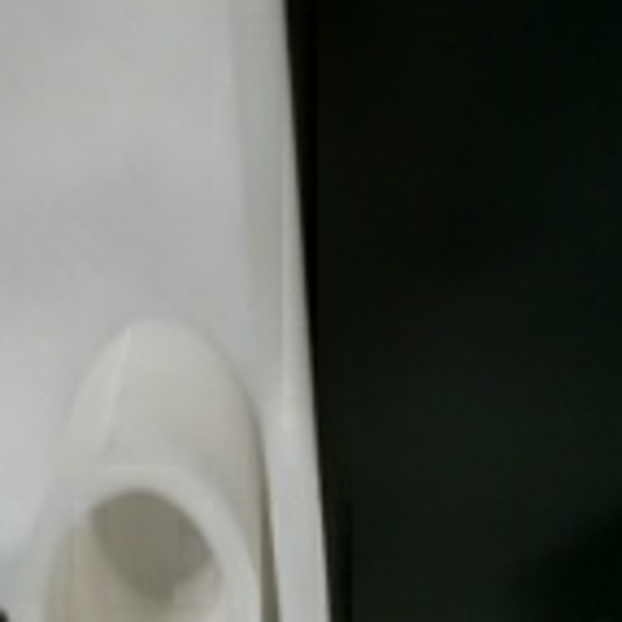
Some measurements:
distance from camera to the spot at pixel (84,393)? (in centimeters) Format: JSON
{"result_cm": 10.9}

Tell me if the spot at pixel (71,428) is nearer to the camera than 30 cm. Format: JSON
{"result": true}

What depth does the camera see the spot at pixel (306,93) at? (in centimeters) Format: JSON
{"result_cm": 10.7}

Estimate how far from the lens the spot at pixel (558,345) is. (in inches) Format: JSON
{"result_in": 4.7}

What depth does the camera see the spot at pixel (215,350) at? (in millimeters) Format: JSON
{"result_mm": 111}

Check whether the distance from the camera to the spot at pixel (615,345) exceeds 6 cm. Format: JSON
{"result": true}

